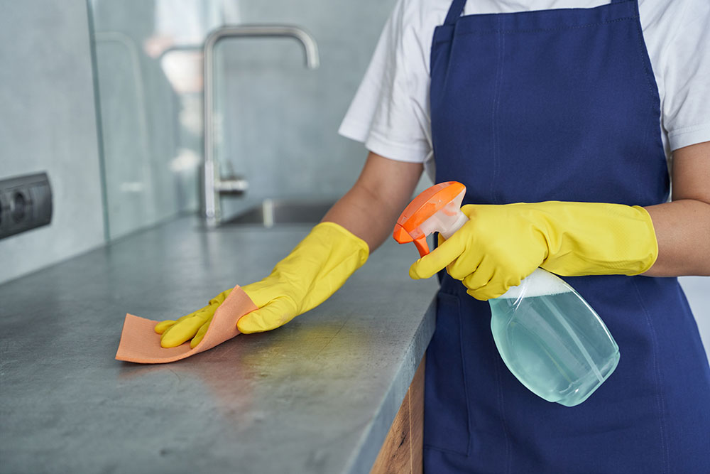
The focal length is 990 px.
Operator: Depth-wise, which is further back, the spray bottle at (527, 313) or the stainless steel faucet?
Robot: the stainless steel faucet
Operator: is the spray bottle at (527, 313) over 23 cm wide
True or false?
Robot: false
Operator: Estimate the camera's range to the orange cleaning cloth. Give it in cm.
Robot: 106.1 cm
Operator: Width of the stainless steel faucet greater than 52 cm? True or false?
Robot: false
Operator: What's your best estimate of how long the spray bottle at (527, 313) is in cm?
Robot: 28.6 cm
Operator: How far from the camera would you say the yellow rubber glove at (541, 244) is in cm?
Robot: 101.3 cm
